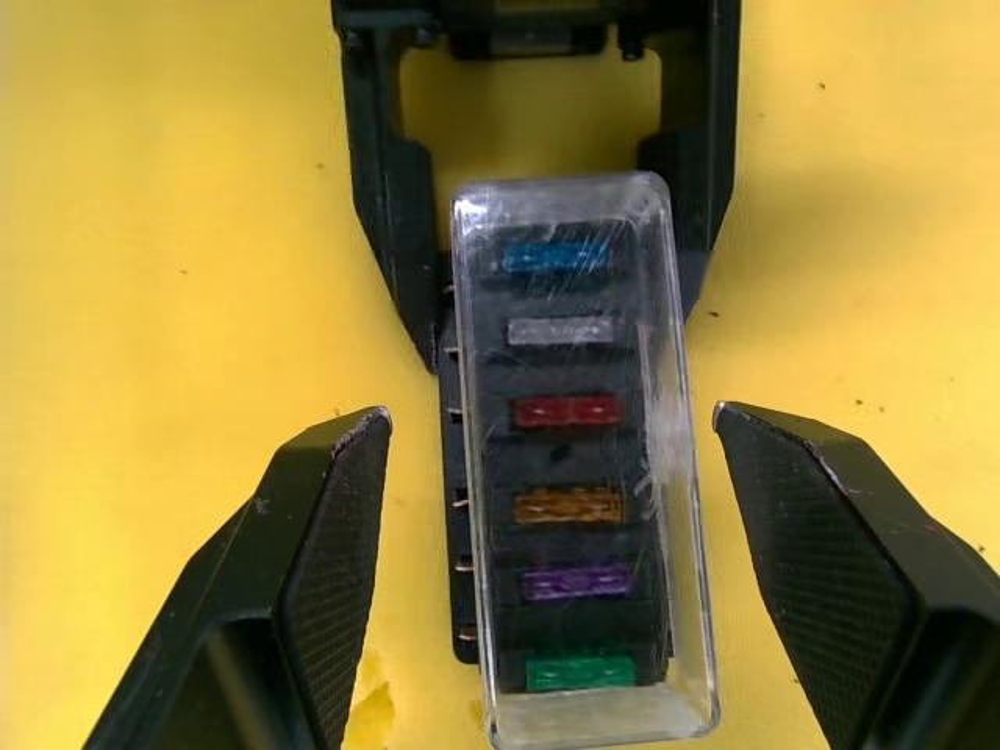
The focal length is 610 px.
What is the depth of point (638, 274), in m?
0.114
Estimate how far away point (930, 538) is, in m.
0.064
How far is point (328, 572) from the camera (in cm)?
7.1
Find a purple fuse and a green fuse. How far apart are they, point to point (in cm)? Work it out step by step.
Purple fuse: pixel (553, 585), depth ≈ 11.2 cm
Green fuse: pixel (571, 672), depth ≈ 11.1 cm
Offset across the image ≈ 1.6 cm
Depth offset = 11.2 - 11.1 = 0.1 cm
Total distance = √(offset across the image² + depth offset²) = √(1.6² + 0.1²) = 1.6 cm
